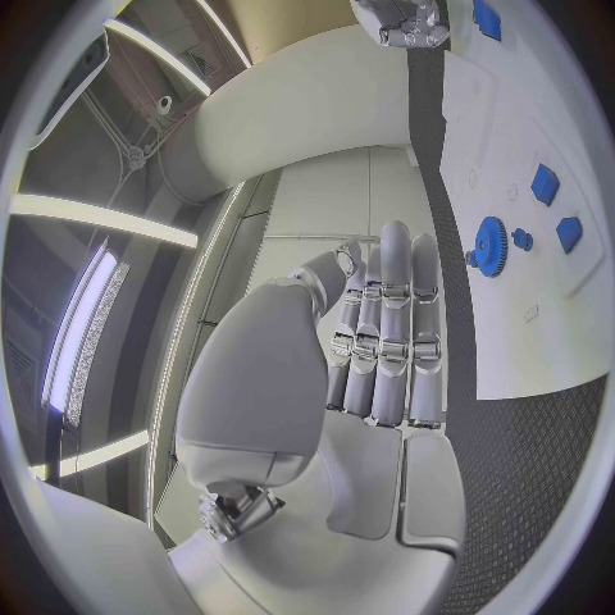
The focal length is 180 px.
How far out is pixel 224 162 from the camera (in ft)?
3.944

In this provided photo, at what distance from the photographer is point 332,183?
129.6 cm

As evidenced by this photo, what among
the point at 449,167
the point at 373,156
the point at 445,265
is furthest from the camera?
the point at 373,156

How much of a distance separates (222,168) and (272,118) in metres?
0.613

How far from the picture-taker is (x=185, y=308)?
1185 millimetres

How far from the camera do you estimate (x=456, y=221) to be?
0.805ft

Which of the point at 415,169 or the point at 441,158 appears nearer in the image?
the point at 441,158

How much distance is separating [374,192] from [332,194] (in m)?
0.328

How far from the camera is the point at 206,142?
1038mm

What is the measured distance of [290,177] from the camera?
4.849 ft

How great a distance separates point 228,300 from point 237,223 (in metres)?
0.737

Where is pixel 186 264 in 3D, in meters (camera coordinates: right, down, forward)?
(-1.110, -0.322, 1.315)

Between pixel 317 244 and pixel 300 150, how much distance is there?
636 mm

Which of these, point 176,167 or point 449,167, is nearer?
point 449,167

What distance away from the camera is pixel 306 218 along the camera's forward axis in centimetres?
125.4

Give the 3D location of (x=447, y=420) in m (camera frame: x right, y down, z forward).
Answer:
(0.290, 0.189, 0.272)

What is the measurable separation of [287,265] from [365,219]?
1.957ft

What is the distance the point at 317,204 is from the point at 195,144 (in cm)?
114.2

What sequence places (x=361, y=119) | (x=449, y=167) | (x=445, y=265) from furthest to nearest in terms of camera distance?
(x=361, y=119) > (x=445, y=265) > (x=449, y=167)

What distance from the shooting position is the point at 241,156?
1177 mm

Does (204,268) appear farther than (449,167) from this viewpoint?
Yes

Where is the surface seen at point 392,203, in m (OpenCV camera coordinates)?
(0.592, -0.614, 1.090)

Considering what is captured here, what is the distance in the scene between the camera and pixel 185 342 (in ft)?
4.042
